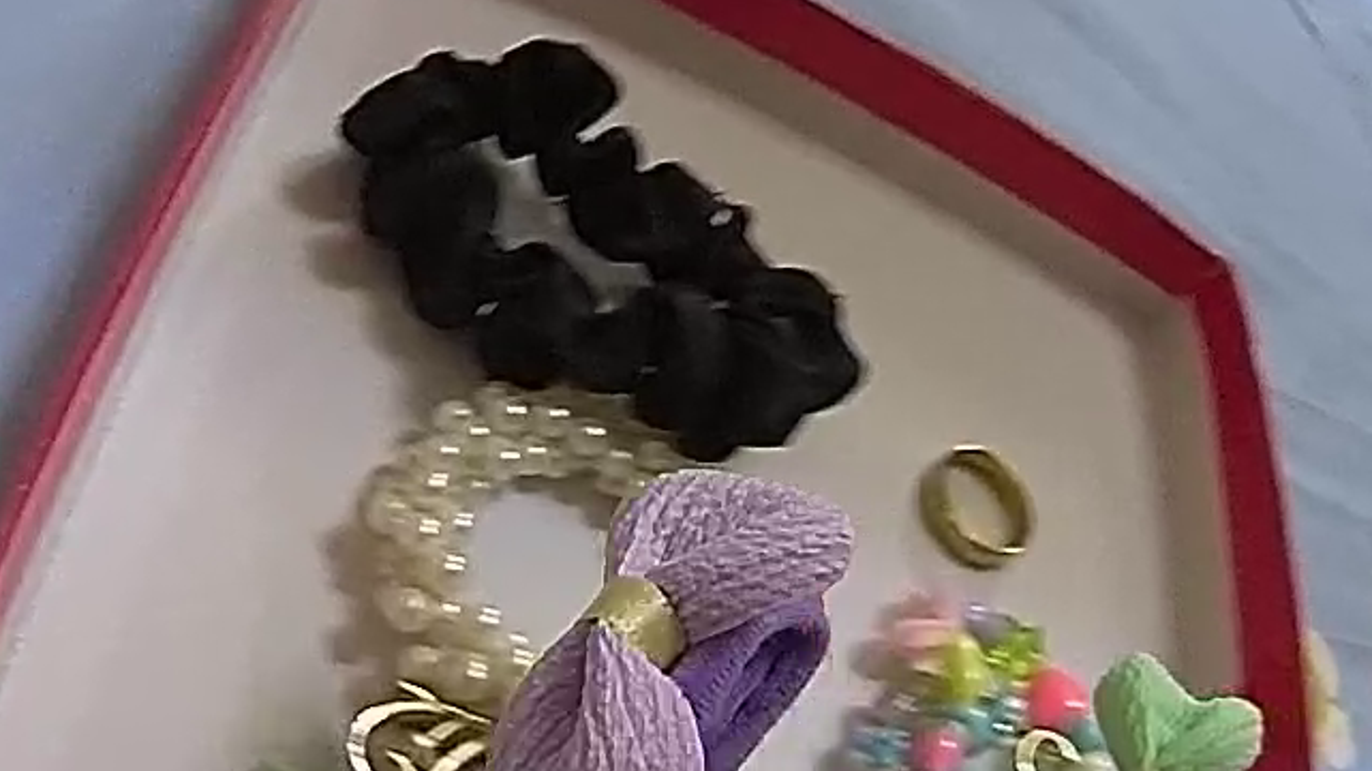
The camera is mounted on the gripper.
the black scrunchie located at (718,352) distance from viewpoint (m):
0.191
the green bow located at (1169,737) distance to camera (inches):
6.6
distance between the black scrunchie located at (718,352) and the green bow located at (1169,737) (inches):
3.4
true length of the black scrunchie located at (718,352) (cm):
8.1
